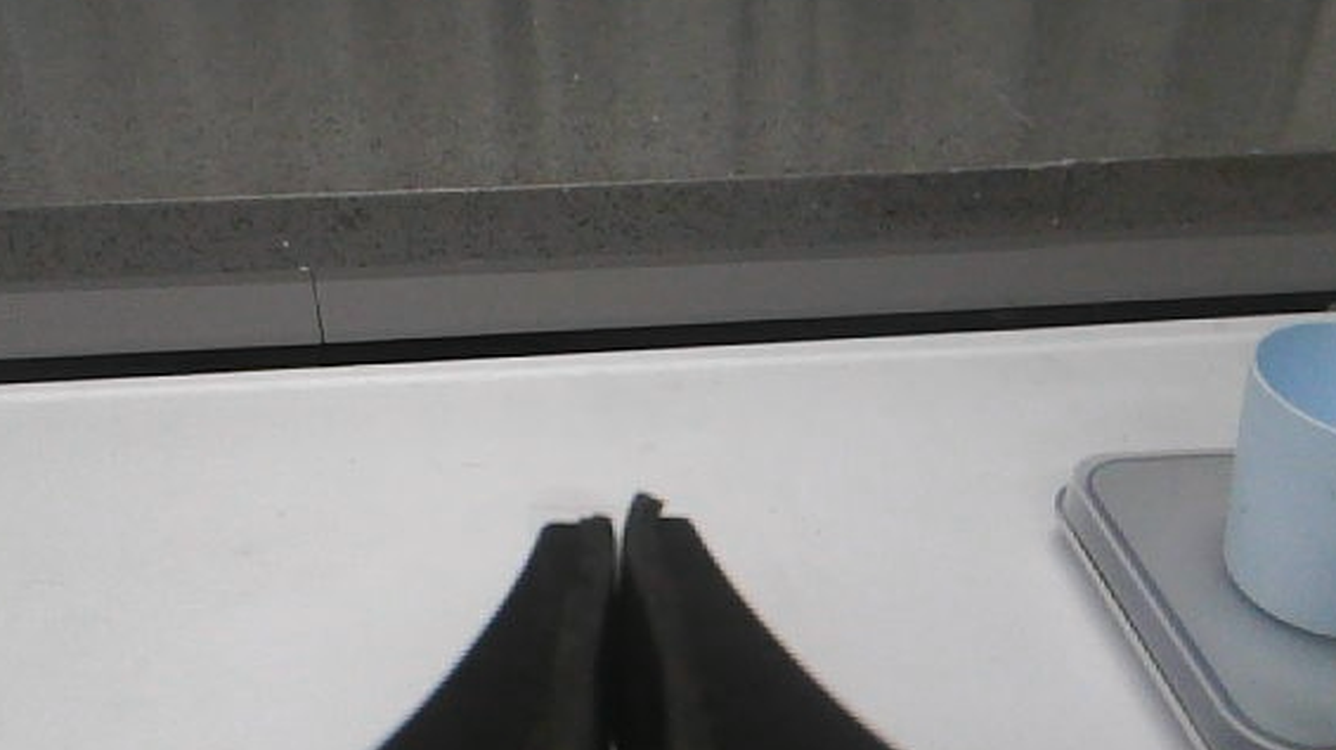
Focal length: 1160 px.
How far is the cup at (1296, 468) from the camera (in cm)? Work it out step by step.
Real size ≈ 9.8 cm
Endpoints: (1296, 325), (1296, 625)
Size in the image = 625 − 325 = 300 px
Distance from the camera = focal length × real size ÷ size in the image = 1160 × 9.8 ÷ 300 = 37.9 cm
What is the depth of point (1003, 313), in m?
0.62
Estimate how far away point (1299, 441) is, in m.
0.35
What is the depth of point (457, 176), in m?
0.56
